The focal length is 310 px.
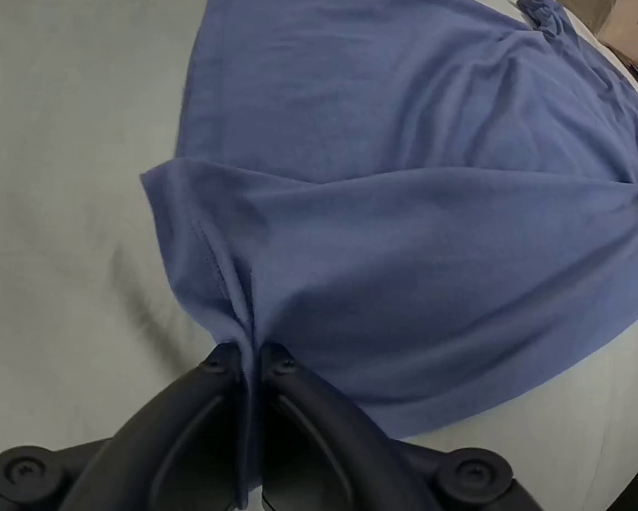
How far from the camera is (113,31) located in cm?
21.1

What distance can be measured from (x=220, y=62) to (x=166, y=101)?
0.057 meters

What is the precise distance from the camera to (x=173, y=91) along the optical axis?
18.7 cm

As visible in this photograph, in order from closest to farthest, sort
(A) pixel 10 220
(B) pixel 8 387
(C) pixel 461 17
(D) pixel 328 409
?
(D) pixel 328 409 → (B) pixel 8 387 → (A) pixel 10 220 → (C) pixel 461 17

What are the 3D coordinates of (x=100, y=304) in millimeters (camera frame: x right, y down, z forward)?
(-111, 30, 135)

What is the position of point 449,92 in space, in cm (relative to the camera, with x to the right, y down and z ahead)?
(10.3, -11.5, 20.4)

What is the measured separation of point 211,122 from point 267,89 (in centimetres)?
4.8

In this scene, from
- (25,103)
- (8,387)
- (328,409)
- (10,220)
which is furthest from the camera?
(25,103)

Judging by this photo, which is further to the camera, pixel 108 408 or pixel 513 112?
pixel 513 112

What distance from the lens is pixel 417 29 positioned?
8.93 inches

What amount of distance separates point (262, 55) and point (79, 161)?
16.0 centimetres

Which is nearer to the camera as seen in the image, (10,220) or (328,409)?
(328,409)

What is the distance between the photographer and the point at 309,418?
71 mm

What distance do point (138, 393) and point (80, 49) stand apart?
31.9 centimetres

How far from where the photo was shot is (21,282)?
129 mm

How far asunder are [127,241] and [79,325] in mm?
54

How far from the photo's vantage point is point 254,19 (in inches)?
8.78

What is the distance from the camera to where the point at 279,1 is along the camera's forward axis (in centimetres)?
23.2

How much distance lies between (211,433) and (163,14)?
35.2 cm

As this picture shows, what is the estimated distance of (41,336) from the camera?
12.3cm

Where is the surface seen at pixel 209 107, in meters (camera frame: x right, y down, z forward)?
(-0.072, -0.101, 0.187)

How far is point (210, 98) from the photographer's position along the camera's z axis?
0.623 feet
